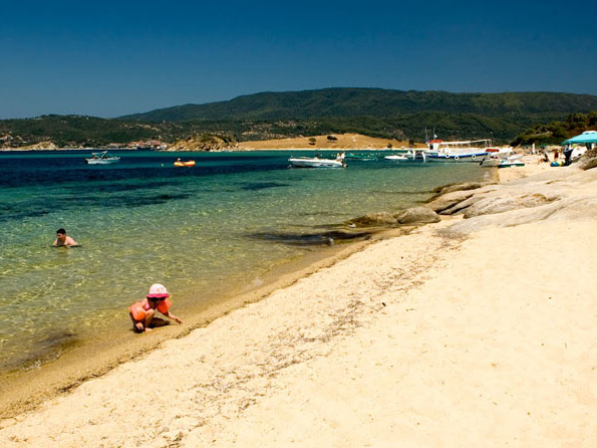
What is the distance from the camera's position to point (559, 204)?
16.3 m

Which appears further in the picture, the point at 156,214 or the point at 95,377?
the point at 156,214

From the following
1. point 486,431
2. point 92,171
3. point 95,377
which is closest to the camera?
point 486,431

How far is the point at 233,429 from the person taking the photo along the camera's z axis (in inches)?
223

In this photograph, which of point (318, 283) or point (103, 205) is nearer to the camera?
point (318, 283)

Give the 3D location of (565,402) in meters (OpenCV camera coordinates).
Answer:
(3.17, 2.12, 5.50)

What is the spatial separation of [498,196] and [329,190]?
20701 millimetres

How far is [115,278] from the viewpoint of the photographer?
14339 mm

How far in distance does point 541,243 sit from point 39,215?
87.9 ft

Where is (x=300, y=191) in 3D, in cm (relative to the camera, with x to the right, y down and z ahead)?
(18, -285, 4053)

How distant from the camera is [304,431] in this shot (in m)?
5.47

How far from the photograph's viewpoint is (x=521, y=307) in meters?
8.33

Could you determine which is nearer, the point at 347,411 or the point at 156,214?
the point at 347,411

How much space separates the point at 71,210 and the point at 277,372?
2707cm

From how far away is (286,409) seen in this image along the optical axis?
6.01 meters

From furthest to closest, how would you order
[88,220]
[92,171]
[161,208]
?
[92,171]
[161,208]
[88,220]

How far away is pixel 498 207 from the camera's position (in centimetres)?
1961

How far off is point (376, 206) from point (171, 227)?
13.2 metres

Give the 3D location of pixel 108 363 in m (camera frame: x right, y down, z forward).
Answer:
(-3.52, 2.58, 8.61)

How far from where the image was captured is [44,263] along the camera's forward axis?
16.2 metres

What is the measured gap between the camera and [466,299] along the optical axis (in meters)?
9.23

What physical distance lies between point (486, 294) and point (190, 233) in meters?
14.9

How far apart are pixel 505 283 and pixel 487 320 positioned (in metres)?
2.21
